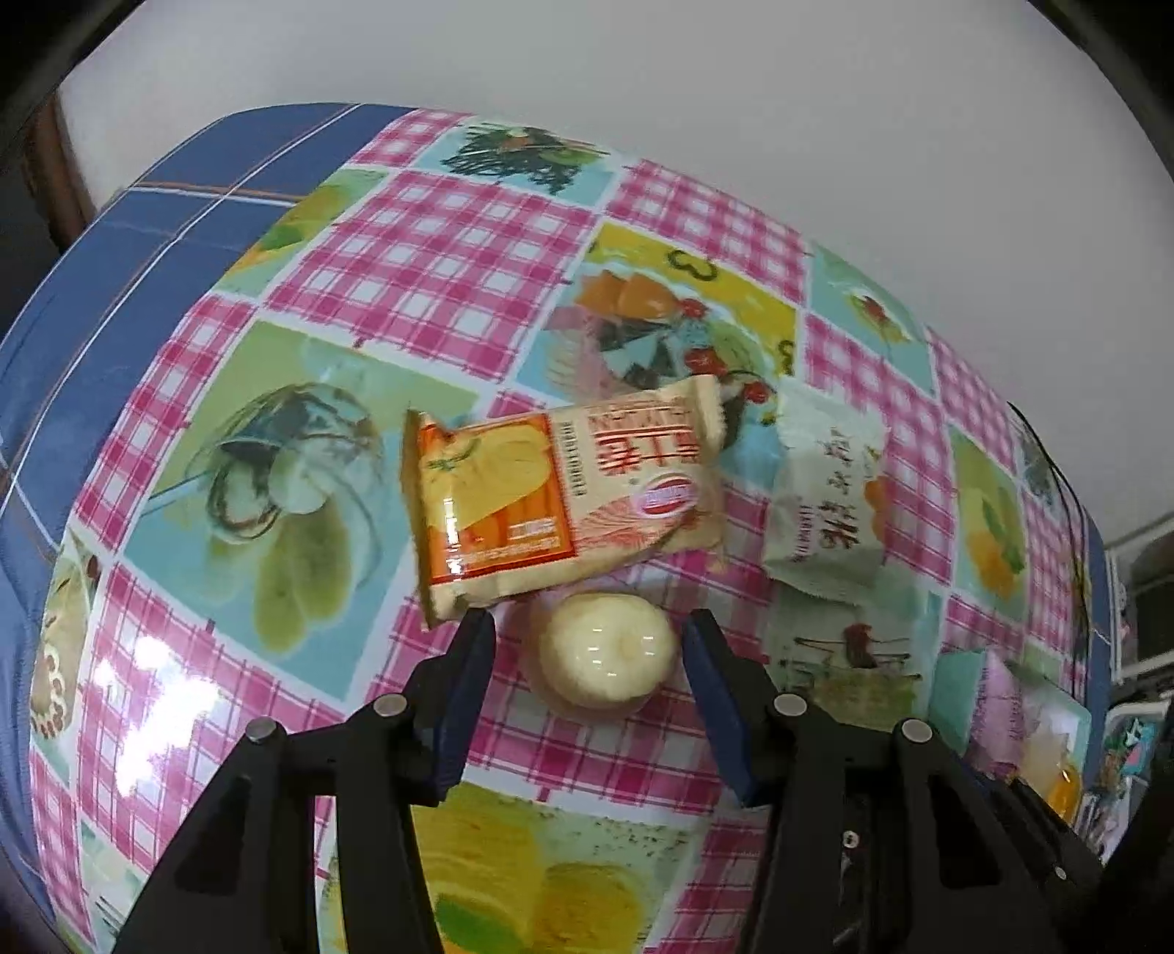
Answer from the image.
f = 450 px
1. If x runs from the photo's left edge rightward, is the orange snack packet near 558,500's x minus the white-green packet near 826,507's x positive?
No.
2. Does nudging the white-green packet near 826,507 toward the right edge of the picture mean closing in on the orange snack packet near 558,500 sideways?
No.
